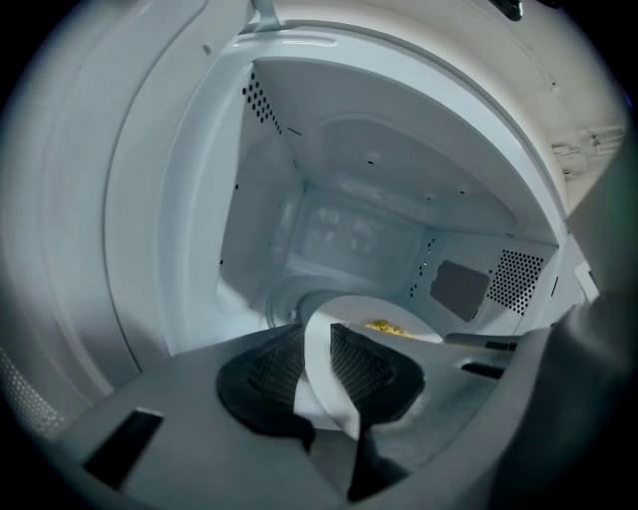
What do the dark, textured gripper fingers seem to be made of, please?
Black rubber or soft plastic
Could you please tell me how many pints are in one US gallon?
Eight pints
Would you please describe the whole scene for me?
This is a wide, fisheye-style view looking into a pale, box-like compartment with clusters of small holes in its walls. In the foreground, two dark, textured gripper fingers are on either side of the rim of a round white item, with something yellow visible just beyond it. The corners of the image are dark, and a pale curved surface fills the left side.
whats closer to the camera the white plate at column 371, row 311 or point column 268, row 233
the white plate at column 371, row 311
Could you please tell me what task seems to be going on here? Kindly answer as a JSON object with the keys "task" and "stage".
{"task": "moving a dish into or out of a microwave", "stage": "the dish is between the gripper's fingers at the open microwave"}
Who's farther from the camera here, point column 264, row 282 or point column 264, row 302?
point column 264, row 282
